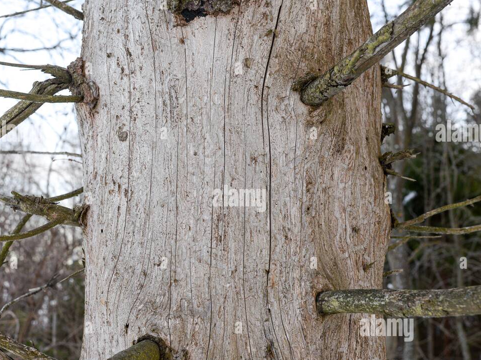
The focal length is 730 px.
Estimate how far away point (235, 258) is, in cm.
72.9
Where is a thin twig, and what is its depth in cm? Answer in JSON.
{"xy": [479, 227], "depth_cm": 81.6}
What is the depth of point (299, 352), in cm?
73.4
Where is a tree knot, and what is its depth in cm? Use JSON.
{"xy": [83, 84], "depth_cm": 80.0}
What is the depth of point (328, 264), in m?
0.762
